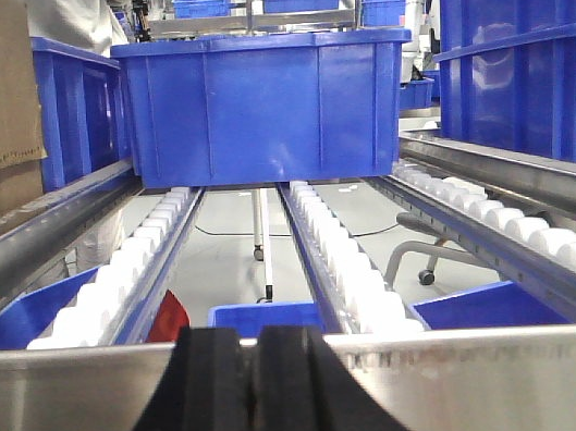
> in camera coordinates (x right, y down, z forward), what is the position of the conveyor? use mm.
(-76, 70, 185)
